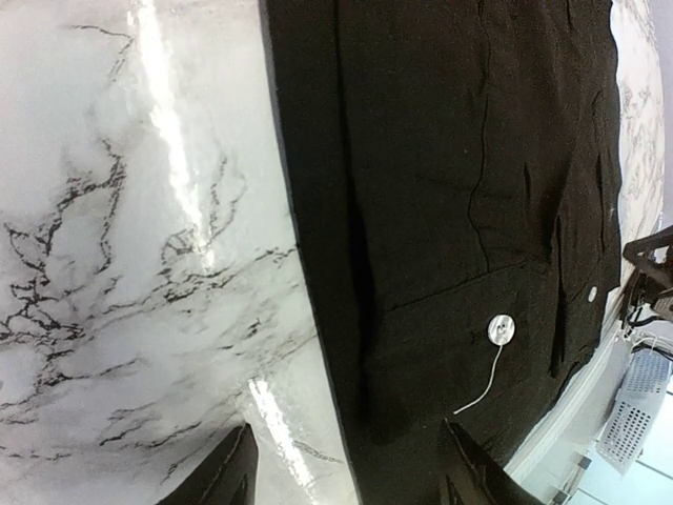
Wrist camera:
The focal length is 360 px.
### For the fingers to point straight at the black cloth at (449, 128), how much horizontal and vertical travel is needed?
Right by 3 centimeters and up by 8 centimeters.

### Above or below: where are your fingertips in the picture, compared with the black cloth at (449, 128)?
Below.

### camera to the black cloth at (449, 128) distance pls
10 centimeters.

